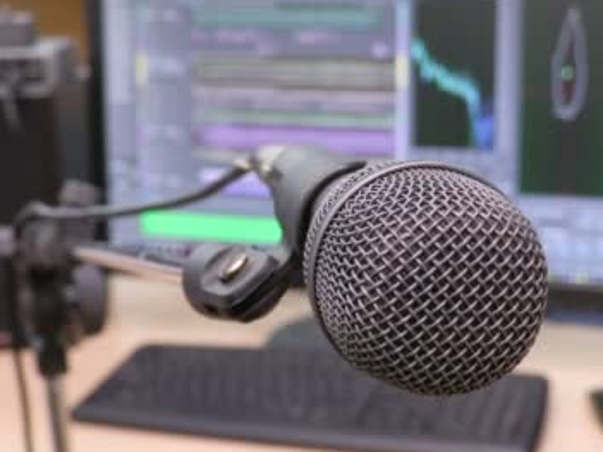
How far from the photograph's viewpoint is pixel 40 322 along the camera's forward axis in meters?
0.74

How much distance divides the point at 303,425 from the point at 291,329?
25 cm

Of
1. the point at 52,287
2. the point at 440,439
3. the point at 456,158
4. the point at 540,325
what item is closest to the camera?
the point at 540,325

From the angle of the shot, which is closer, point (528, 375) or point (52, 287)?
point (52, 287)

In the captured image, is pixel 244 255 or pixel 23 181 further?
pixel 23 181

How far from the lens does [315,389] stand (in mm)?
1042

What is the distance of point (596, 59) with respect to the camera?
3.46 feet

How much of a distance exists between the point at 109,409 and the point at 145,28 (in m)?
0.43

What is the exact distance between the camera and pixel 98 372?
1.14 meters

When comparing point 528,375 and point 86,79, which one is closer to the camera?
point 528,375

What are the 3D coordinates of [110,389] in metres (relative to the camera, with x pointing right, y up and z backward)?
(-0.17, -0.15, -1.06)

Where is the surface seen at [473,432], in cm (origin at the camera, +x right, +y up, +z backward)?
(14, -17, -94)

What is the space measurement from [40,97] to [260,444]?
0.44 meters

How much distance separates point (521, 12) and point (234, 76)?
1.01ft

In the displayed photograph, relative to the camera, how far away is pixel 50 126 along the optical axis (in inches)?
46.3

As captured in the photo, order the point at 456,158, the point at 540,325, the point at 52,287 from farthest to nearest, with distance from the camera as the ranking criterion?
1. the point at 456,158
2. the point at 52,287
3. the point at 540,325

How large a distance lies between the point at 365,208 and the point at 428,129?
686 millimetres

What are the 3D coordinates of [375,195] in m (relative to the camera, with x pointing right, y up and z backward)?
(0.03, 0.01, -0.46)

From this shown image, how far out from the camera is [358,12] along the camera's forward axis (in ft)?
3.72

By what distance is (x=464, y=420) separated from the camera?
96 centimetres

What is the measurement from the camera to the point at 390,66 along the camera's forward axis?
3.71 ft

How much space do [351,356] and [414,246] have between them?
0.18ft

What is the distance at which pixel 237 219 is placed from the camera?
3.98ft
